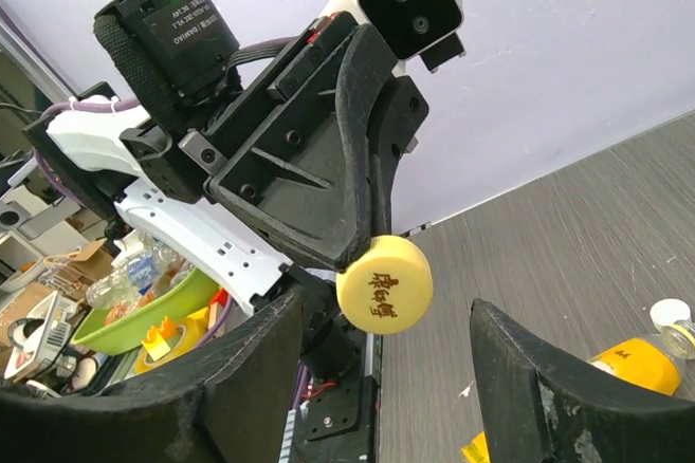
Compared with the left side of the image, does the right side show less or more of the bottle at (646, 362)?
More

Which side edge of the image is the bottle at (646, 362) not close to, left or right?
Left

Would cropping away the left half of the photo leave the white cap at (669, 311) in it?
Yes

